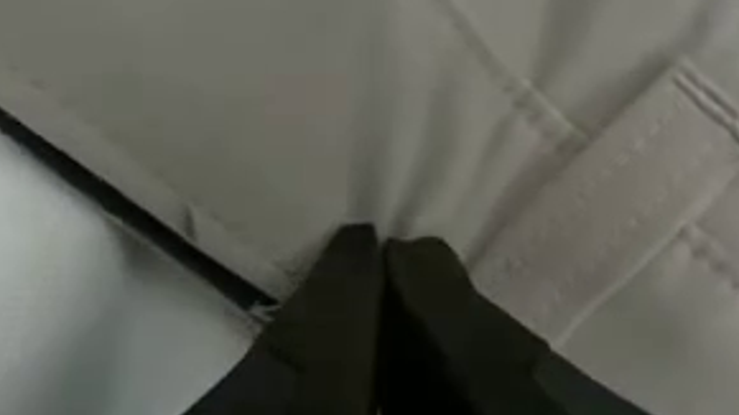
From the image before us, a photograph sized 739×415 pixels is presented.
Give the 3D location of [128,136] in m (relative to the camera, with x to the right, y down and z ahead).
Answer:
(-0.032, -0.009, 0.107)

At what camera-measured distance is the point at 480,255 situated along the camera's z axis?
12.8 centimetres

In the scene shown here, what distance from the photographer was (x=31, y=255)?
0.327 ft

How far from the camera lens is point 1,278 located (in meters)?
0.098

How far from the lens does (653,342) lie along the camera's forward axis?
13.7cm

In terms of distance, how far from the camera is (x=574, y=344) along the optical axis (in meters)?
0.133

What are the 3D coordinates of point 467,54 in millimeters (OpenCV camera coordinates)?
(14, -23, 124)

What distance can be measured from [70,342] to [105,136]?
2.7 centimetres

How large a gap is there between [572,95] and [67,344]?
0.271 feet

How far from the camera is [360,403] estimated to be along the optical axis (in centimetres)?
6.7

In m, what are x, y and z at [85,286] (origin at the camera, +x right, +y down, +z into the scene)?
(-0.036, 0.010, 0.103)

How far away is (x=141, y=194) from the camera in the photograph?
10.7cm

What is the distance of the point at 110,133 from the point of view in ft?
0.348

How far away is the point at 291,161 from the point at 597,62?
0.052m

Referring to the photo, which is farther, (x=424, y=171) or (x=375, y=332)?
(x=424, y=171)

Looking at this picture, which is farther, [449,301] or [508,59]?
[508,59]

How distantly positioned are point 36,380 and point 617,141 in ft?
0.300

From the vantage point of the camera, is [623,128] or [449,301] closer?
[449,301]

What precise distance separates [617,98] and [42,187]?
0.087m

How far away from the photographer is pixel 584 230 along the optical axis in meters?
0.131

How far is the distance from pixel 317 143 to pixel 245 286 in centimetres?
2.2
